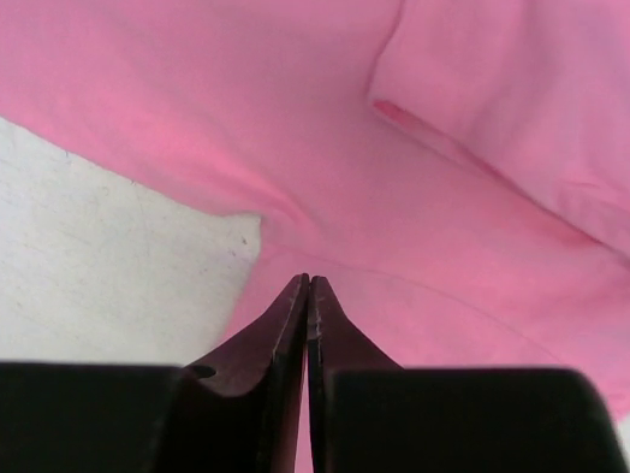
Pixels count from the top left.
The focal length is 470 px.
The spot at pixel x=82, y=153 lies at roughly 10.0 inches from the camera.
When the spot at pixel x=27, y=94 and the spot at pixel x=528, y=98 are compared by distance to the camera, the closer is the spot at pixel x=528, y=98.
Along the camera's viewing axis, the spot at pixel x=328, y=141 is 8.9 inches out.
